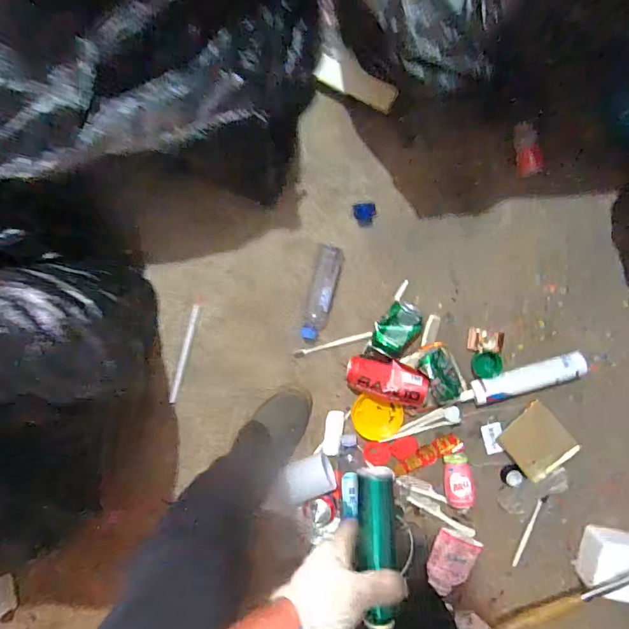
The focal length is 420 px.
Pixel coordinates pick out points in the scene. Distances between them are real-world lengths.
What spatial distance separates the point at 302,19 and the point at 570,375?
819mm

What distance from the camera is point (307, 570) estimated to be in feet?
1.384

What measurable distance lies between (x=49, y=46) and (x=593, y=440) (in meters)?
1.279

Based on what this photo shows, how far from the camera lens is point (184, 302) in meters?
0.893

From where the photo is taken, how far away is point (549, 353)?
0.870 meters

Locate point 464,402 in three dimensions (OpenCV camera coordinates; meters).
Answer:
(0.313, 0.184, 0.881)

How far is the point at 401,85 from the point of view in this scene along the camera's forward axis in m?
0.751

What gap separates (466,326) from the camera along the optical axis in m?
0.878

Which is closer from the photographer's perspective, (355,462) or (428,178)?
(428,178)

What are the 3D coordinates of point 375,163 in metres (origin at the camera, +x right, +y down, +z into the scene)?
(0.121, -0.298, 0.834)

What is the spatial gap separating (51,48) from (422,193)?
2.134ft

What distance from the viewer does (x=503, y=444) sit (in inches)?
35.52

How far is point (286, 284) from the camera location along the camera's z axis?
894mm

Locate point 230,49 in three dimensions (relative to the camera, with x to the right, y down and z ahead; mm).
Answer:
(-137, -434, 692)

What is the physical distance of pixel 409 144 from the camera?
0.798 m

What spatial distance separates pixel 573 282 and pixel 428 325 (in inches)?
11.37

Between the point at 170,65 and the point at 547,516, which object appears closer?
the point at 170,65

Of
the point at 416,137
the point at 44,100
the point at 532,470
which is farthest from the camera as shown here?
the point at 532,470

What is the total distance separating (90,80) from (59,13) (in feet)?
0.286

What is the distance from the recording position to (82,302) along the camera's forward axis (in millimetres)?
723

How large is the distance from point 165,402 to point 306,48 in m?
0.746

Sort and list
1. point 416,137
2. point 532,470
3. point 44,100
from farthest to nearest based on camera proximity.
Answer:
1. point 532,470
2. point 416,137
3. point 44,100
